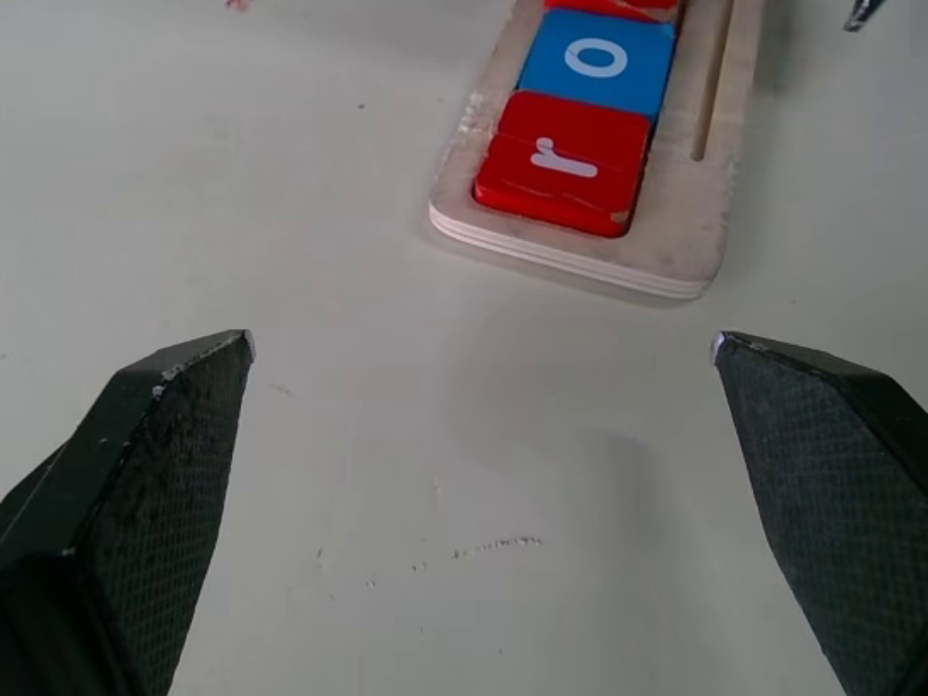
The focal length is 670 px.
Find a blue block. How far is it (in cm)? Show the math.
Location: (587, 56)
Edges: (535, 42), (666, 74)
Size in the image = √((666 − 535)² + (74 − 42)²) = 135 px
Physical size ≈ 3.0 cm
Distance from the camera = focal length × physical size ÷ size in the image = 670 × 3.0 ÷ 135 = 14.9 cm
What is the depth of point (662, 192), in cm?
13.6
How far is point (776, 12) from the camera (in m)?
0.173
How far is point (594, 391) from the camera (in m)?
0.121
